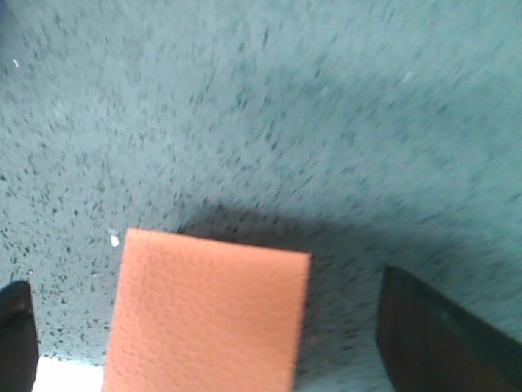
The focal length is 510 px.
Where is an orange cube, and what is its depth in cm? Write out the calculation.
Position in the image: (208, 313)
Endpoints: (112, 322), (297, 350)
Apparent span = √((297 − 112)² + (350 − 322)²) = 187 px
True span ≈ 6.0 cm
Depth = focal length × true span / apparent span = 510 × 6.0 / 187 = 16.4 cm
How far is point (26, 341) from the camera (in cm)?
10.6
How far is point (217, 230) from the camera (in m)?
0.229
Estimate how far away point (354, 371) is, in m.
0.209
